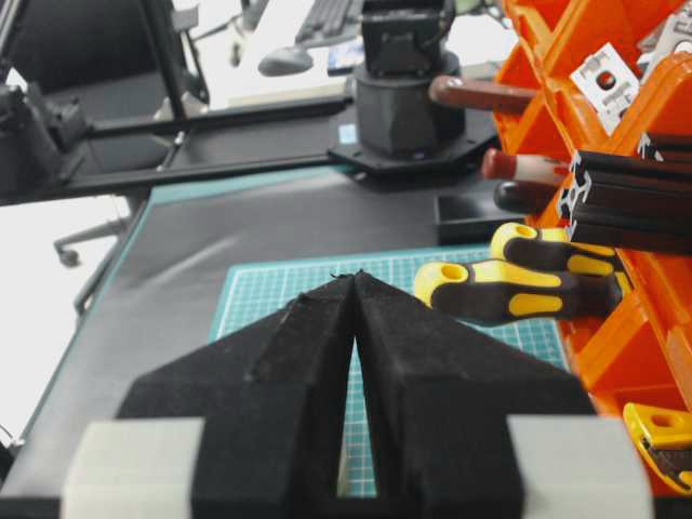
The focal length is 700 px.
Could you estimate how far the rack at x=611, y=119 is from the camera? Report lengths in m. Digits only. 0.253
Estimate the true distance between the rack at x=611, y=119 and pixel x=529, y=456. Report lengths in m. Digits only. 0.215
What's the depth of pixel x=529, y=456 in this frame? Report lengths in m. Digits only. 0.066
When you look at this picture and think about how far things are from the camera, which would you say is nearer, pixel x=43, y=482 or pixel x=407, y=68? pixel x=43, y=482
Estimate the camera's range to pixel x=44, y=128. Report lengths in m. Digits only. 0.760
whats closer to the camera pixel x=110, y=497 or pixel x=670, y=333 pixel x=110, y=497
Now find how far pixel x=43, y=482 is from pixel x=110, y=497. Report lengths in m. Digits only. 0.432
